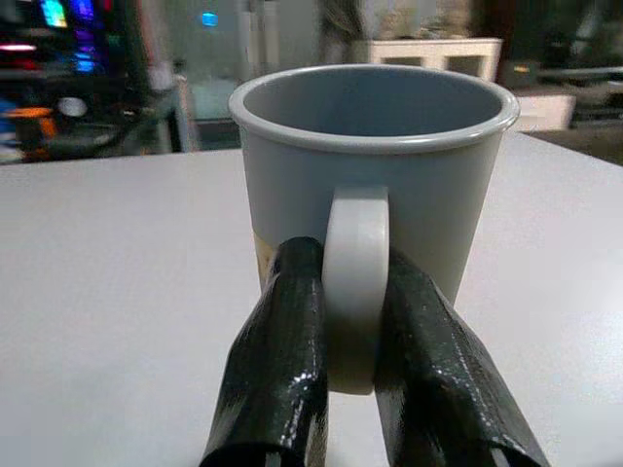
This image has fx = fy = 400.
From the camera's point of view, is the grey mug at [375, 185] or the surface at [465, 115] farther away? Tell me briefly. The surface at [465, 115], by depth.
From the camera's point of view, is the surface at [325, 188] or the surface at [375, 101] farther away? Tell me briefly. The surface at [375, 101], by depth.
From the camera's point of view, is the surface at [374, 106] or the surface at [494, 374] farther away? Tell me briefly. The surface at [374, 106], by depth.
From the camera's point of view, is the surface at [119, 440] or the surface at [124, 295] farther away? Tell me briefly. The surface at [124, 295], by depth.
